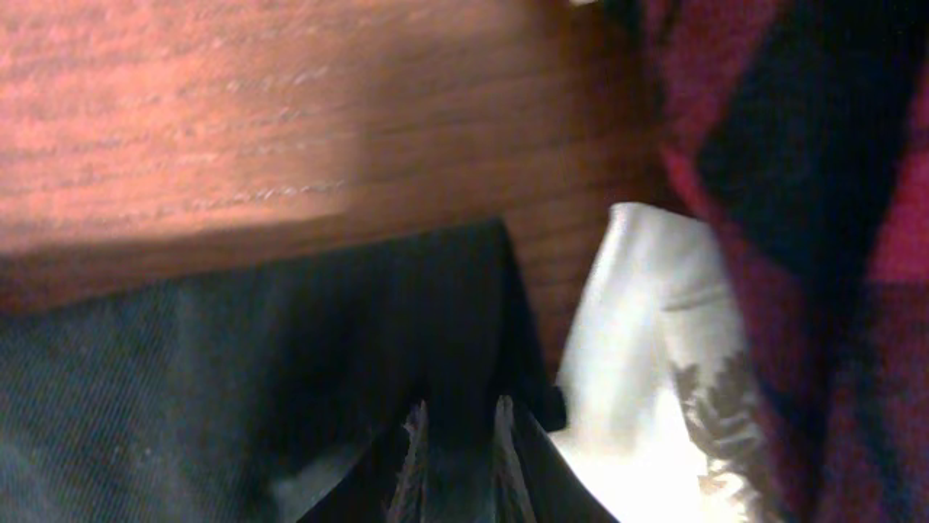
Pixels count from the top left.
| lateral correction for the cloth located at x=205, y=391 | 5.7 centimetres left |
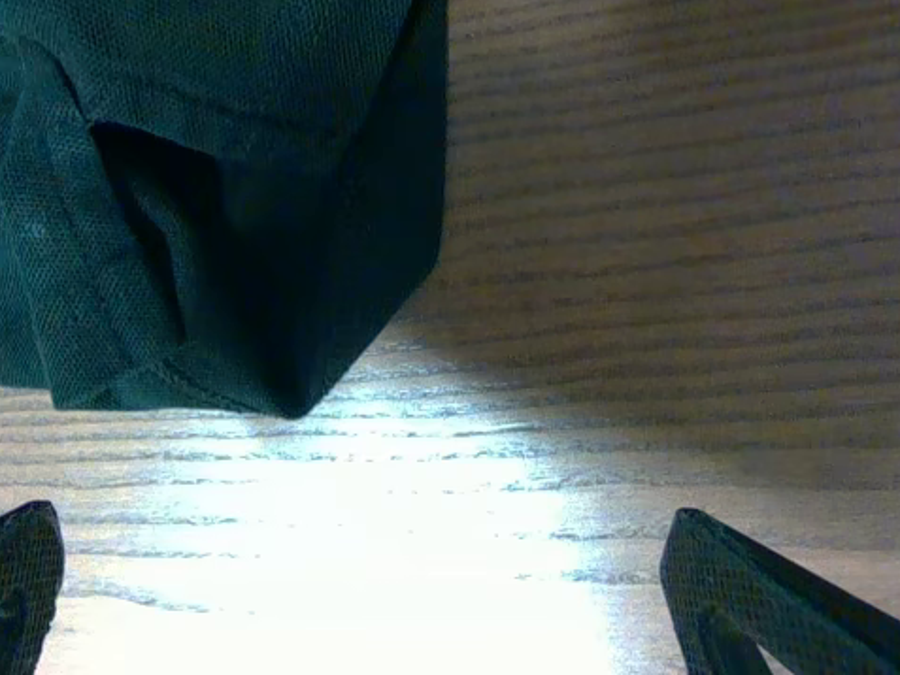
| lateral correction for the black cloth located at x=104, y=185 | 4.6 centimetres left |
